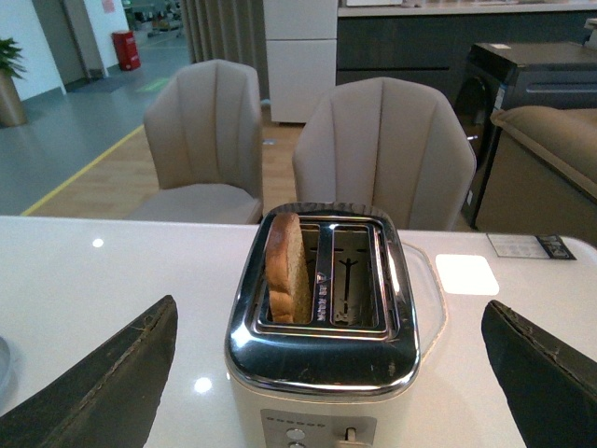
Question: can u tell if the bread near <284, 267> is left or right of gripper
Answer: left

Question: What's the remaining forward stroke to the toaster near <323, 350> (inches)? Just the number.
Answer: 4.6

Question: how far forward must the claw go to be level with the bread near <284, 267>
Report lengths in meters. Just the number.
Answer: 0.176

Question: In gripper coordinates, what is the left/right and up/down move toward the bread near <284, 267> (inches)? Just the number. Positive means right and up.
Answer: [-0.8, -4.5]

